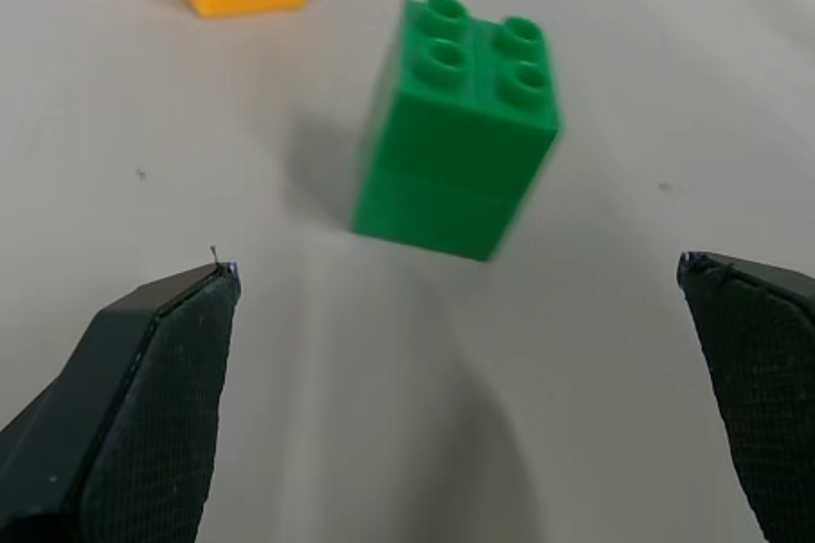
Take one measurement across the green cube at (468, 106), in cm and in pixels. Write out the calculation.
True size: about 4.7 cm
Opposite edges: (432, 249), (490, 24)
Size in pixels = sqrt((490 - 432)^2 + (249 - 24)^2) = 232 px
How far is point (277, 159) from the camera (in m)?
0.155
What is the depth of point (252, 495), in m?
0.104
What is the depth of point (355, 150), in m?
0.163
